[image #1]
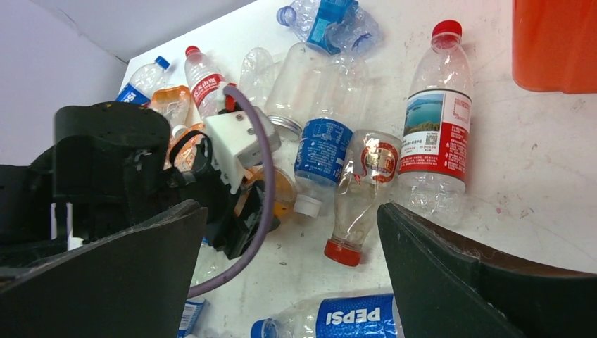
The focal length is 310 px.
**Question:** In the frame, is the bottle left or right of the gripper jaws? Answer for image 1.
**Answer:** right

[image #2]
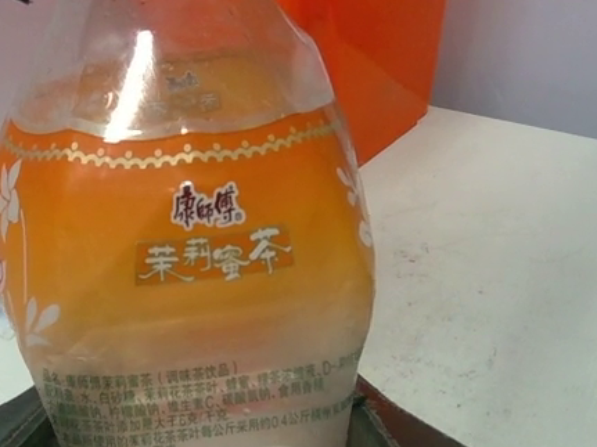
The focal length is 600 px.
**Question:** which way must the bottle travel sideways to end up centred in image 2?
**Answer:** right

